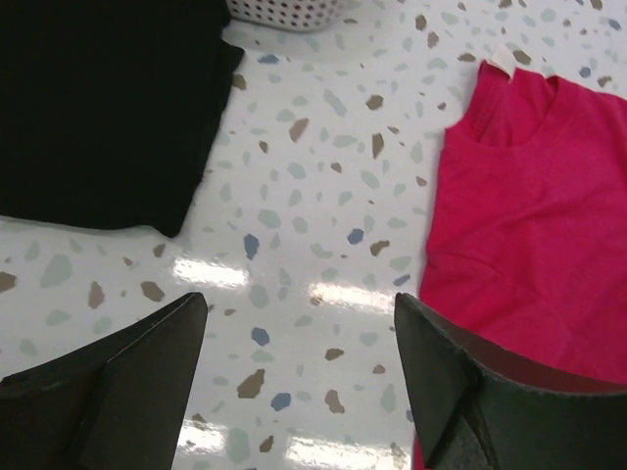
1. Which side of the frame, right or left, is free of the bright pinkish-red t-shirt at x=525, y=269?
Left
2. If air were blown at the cloth at x=116, y=85 from the photo's middle outward, which way would the cloth at x=116, y=85 be pushed, left or right?
Left
3. If the camera panned right, would the cloth at x=116, y=85's distance from the centre of the view grow?
Yes
